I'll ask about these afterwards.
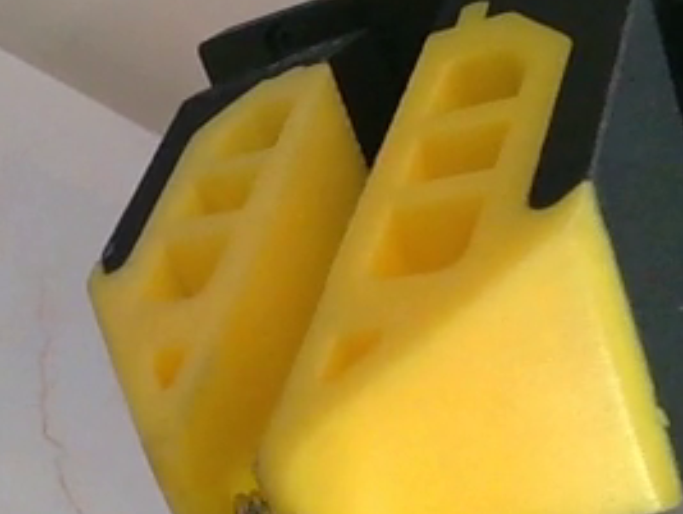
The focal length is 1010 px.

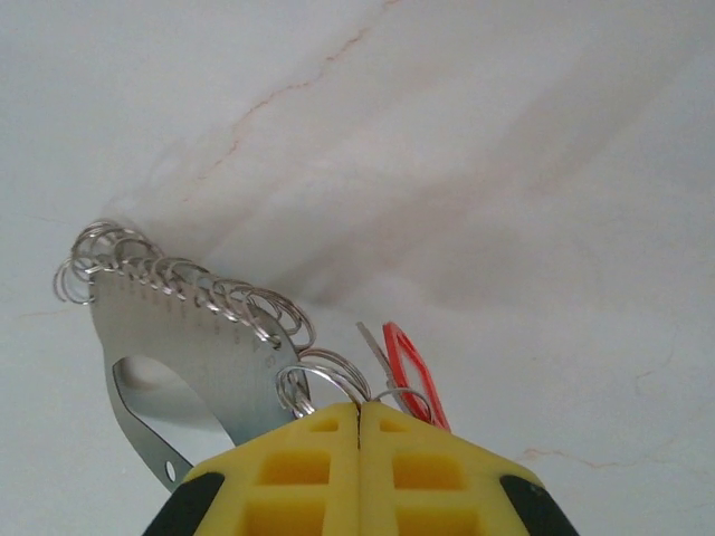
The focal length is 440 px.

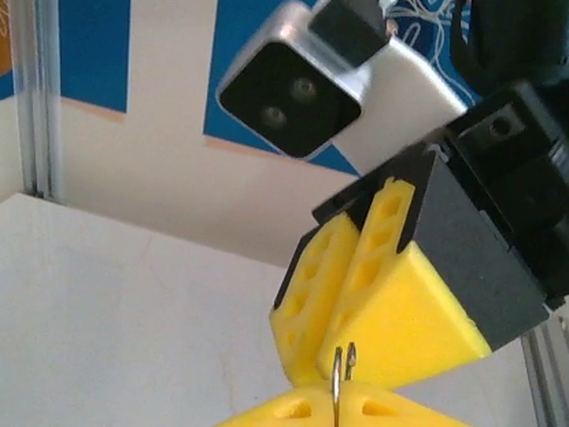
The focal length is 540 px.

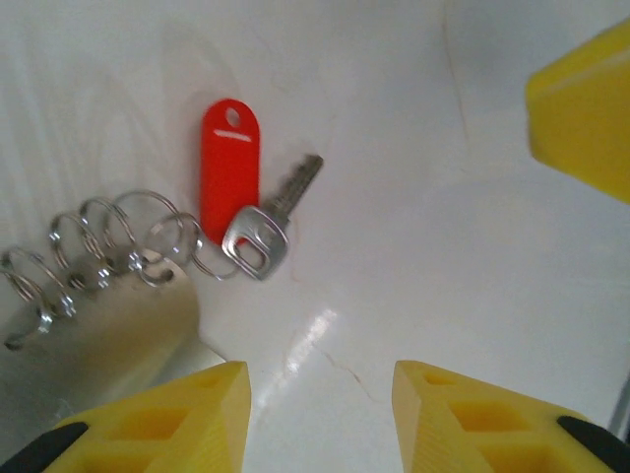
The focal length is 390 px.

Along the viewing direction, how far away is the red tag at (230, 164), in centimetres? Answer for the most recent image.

12.6

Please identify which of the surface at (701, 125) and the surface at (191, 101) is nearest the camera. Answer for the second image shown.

surface at (701, 125)

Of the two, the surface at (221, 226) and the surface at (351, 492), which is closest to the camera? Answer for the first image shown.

surface at (351, 492)

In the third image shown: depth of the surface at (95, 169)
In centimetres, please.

80.6

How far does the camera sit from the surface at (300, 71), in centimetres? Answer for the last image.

14.6

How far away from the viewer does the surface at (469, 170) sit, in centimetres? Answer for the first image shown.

10.7

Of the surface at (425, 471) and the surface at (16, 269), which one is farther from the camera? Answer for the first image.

surface at (16, 269)

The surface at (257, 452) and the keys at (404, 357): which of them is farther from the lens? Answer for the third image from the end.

keys at (404, 357)

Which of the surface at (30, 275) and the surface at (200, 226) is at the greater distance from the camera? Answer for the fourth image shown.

surface at (200, 226)

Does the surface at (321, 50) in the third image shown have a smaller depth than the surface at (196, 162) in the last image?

no

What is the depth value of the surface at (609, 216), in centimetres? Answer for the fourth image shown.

26.6

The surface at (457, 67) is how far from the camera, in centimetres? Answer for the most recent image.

19.1

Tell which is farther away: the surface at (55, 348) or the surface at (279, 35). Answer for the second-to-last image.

surface at (55, 348)

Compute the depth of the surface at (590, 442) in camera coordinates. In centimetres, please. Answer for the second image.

15.2

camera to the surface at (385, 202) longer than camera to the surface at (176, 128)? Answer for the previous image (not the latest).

no

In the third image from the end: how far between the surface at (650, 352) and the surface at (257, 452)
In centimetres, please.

13.8

